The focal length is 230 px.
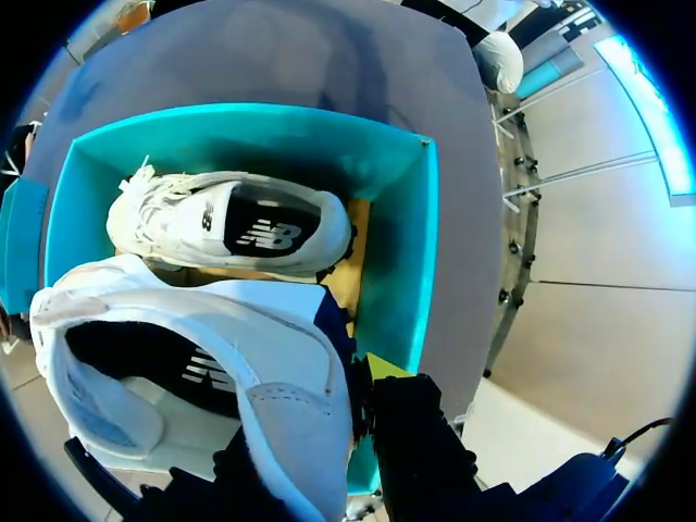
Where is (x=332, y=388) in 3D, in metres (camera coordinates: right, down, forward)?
(-0.005, 0.043, 0.072)

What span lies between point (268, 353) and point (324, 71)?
387 mm

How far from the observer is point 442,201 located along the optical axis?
29.5 cm

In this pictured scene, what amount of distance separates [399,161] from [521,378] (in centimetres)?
137.4

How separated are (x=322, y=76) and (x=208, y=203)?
0.282 m

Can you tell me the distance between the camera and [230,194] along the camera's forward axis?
14.0 centimetres

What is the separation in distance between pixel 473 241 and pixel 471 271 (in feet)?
0.145

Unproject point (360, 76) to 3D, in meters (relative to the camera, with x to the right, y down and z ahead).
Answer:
(0.023, -0.302, 0.274)

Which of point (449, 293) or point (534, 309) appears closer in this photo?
point (449, 293)

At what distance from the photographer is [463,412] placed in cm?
30.8

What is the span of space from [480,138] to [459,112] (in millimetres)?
60

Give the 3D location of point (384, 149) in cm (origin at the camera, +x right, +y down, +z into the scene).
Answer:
(2.8, -8.5, 15.1)

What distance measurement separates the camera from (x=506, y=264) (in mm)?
1241

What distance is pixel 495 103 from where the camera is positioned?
127.4 centimetres

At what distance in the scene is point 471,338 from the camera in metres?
0.306

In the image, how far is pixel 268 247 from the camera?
0.661ft

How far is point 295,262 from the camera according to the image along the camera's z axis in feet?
0.514

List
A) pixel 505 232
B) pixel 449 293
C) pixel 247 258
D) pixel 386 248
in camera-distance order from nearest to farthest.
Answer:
pixel 247 258 → pixel 386 248 → pixel 449 293 → pixel 505 232

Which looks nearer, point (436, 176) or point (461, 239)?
point (436, 176)

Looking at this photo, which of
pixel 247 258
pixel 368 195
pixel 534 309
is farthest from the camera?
pixel 534 309

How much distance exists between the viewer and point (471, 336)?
1.002ft

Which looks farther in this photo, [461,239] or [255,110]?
[461,239]

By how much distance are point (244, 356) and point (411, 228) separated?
0.436ft
